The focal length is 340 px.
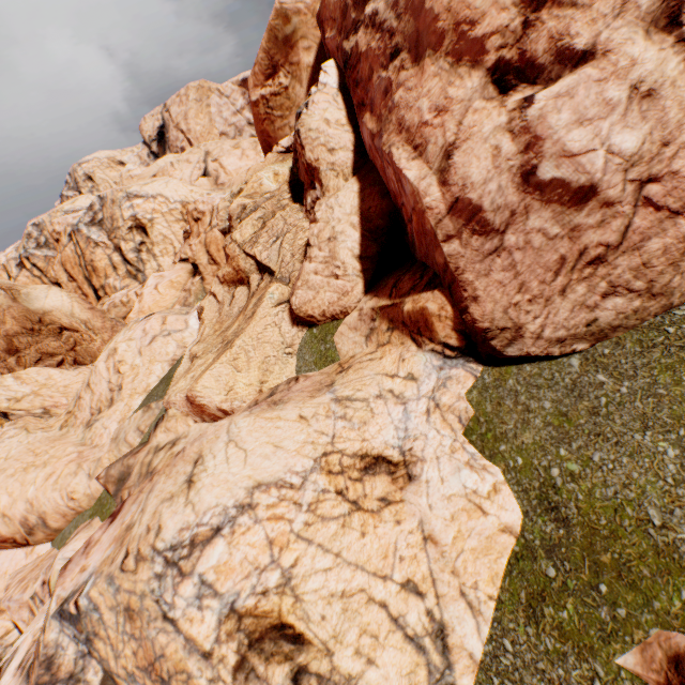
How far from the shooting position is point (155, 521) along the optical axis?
3455 mm

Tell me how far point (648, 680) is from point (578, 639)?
17.4 inches

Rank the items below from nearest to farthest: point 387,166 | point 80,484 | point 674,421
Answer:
point 674,421 < point 387,166 < point 80,484

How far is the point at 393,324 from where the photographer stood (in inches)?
204

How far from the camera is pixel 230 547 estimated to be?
321cm

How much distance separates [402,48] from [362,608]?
687 centimetres

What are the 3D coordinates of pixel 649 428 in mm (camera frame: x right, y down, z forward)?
(2780, 781, 3105)

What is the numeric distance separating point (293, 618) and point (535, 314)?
391cm

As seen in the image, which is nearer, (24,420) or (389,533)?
(389,533)

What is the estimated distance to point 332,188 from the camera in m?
6.52

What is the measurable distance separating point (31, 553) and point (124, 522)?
28.1 ft

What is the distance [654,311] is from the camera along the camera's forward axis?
11.0ft

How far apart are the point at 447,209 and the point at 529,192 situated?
32.9 inches

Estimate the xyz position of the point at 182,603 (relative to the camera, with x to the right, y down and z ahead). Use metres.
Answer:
(-1.40, 2.29, 3.01)

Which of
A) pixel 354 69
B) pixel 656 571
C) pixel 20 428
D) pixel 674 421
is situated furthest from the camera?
pixel 20 428

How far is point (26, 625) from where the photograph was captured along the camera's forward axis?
7656mm

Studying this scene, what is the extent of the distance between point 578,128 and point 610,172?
506 millimetres

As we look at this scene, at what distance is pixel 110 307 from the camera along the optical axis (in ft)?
103

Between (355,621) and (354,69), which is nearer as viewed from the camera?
(355,621)

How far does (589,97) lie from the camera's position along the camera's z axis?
3.12 metres

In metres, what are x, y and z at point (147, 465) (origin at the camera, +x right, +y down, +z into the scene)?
(-3.95, 2.48, 6.93)

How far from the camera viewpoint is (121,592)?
3111 millimetres

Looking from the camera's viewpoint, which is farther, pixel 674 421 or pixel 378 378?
pixel 378 378
